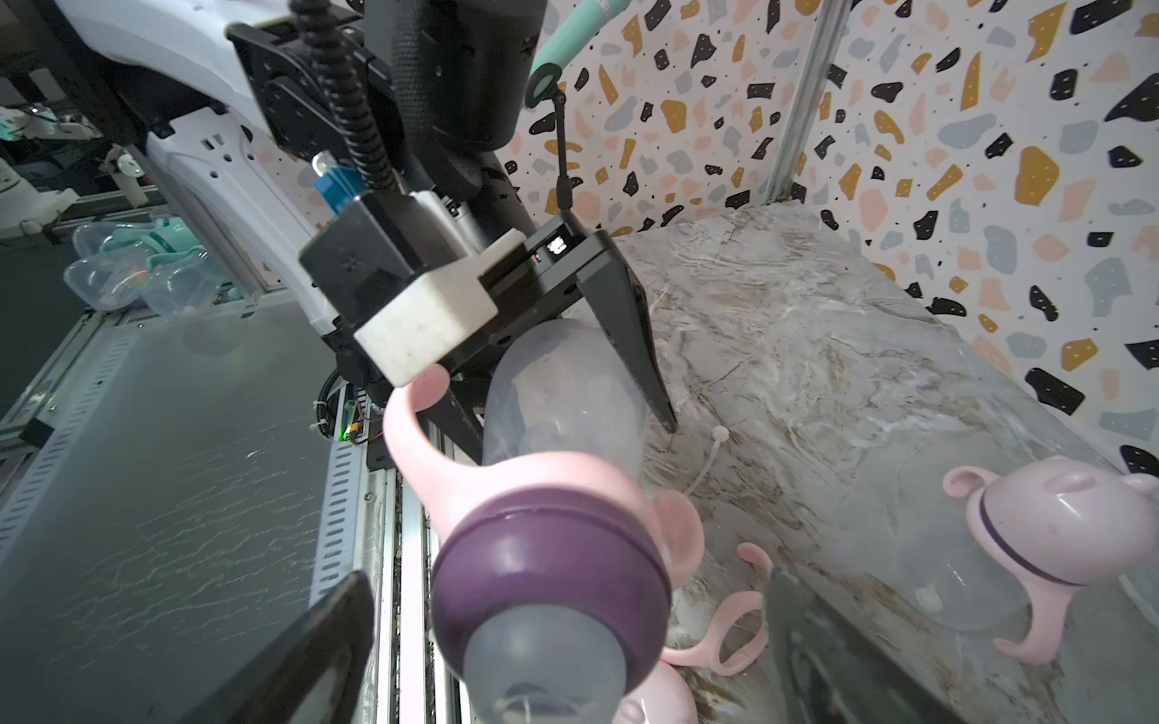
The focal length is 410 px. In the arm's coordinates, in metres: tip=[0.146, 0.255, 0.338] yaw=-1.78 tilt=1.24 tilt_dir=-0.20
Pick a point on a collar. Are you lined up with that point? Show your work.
Collar: pixel (553, 569)
Where the gripper would land if lowered vertically: (573, 591)
Error right in the picture ≈ -0.004 m
Error up in the picture ≈ 0.000 m
Picture right, in the arm's axes = (cos(yaw), sin(yaw)) = (cos(-1.78), sin(-1.78)) = (-0.208, -0.978)
Picture up, in the arm's axes = (-sin(yaw), cos(yaw)) = (0.978, -0.208)
Move = error right × picture right + error up × picture up = -0.004 × (-0.208, -0.978) + 0.000 × (0.978, -0.208) = (0.001, 0.004) m
New position = tip + move = (0.146, 0.255) + (0.001, 0.004) = (0.147, 0.259) m
Length of the move = √(0.001² + 0.004²) = 0.004 m
Lined up (within 0.02 m)? 0.004 < 0.02, so yes
